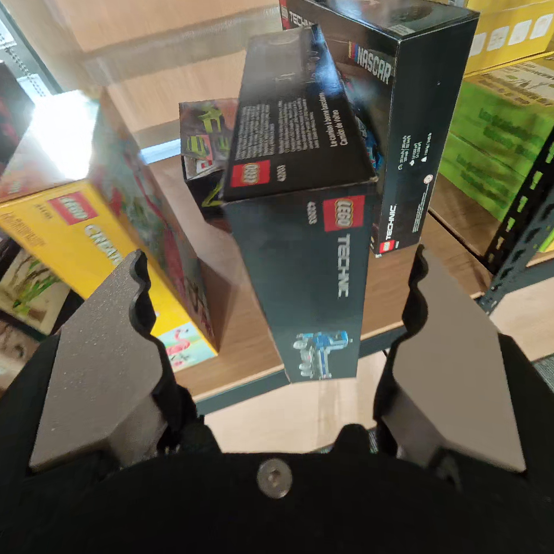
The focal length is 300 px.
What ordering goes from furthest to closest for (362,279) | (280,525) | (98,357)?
(362,279) > (98,357) > (280,525)

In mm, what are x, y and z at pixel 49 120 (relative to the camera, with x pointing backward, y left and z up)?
(-252, 193, 133)

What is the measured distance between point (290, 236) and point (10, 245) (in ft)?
0.920

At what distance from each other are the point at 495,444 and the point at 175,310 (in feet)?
0.905

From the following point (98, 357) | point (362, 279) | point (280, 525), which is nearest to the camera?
point (280, 525)

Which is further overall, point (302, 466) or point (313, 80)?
point (313, 80)

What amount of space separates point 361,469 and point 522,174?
0.482m

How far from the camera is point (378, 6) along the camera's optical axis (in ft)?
0.961

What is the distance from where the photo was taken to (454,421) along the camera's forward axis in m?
0.063

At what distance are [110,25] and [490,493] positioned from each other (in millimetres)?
841

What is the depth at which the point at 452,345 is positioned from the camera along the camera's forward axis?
0.261 ft

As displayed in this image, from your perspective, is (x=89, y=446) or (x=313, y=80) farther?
(x=313, y=80)

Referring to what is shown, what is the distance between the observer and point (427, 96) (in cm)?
27.1

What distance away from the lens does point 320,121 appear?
0.176 m

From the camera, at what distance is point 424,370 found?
0.239 ft

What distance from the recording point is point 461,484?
0.053m

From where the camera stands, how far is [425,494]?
48 millimetres

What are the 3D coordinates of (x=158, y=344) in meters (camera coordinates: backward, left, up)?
(-0.080, 0.031, -0.017)

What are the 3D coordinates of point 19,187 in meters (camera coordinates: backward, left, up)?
(-0.186, 0.160, 0.056)

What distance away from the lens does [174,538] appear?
0.044 metres

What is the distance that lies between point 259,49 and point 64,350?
0.311 meters

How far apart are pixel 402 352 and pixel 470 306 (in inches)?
1.32
